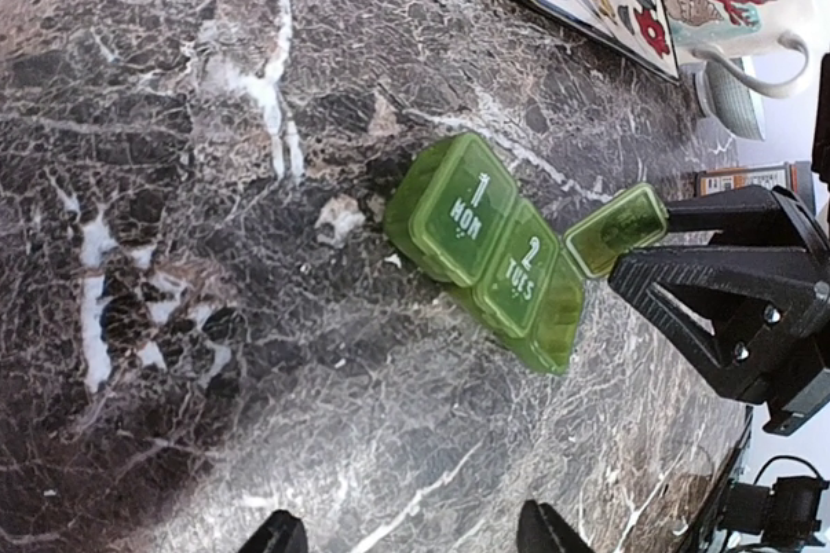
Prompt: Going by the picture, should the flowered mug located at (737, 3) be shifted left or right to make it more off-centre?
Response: Right

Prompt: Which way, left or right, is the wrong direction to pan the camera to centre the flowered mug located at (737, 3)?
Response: Left

